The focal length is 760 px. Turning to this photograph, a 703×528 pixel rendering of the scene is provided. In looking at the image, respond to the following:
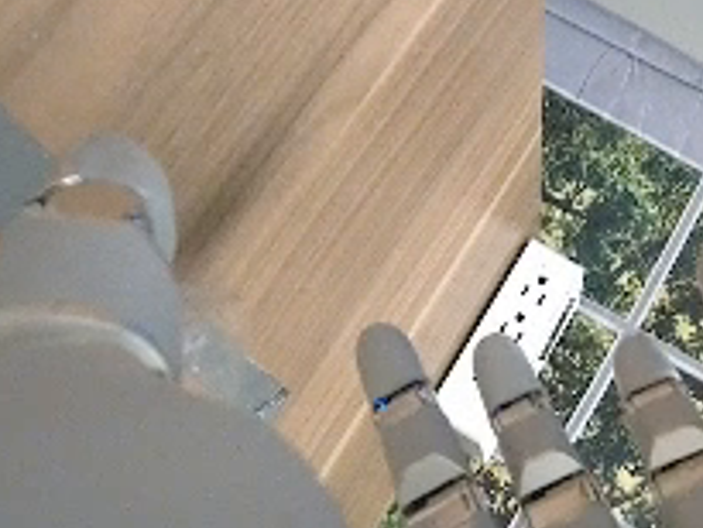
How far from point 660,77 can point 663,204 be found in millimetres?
96

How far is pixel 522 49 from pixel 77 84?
0.816ft

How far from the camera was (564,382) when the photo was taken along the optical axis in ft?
1.854

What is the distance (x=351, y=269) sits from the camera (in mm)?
323

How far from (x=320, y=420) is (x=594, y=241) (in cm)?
31.4

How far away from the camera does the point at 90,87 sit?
0.601 feet

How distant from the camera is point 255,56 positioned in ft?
0.727

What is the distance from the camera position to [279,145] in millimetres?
246

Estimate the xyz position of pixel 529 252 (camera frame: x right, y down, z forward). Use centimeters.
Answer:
(12.6, -0.8, 52.8)

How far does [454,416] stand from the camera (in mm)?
502

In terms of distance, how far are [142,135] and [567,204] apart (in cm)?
45.8

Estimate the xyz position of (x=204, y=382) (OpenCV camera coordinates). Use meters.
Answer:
(-0.047, 0.037, 0.267)

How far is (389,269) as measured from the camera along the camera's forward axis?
35.7 cm

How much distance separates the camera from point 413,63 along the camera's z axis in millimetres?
293

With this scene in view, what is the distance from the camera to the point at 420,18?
0.283 m

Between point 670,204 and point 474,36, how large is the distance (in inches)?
12.70

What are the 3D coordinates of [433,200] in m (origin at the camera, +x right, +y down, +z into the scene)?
(0.040, -0.026, 0.364)
